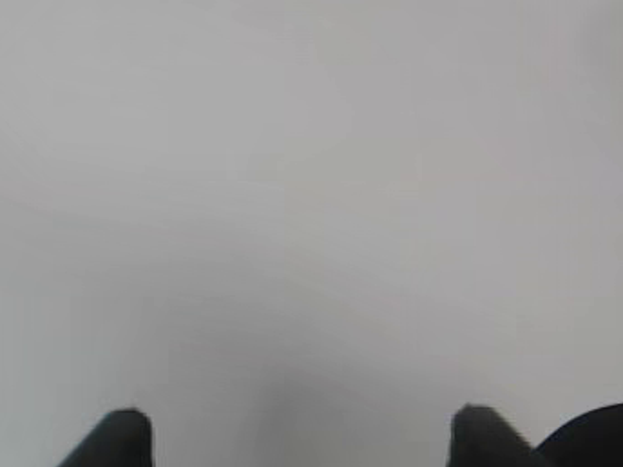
The camera is separated from the spot at (169, 390) by 33 centimeters.
The range from the camera to the spot at (305, 297) is 34 centimeters.
The camera sees the spot at (40, 232) at a depth of 32 centimeters.
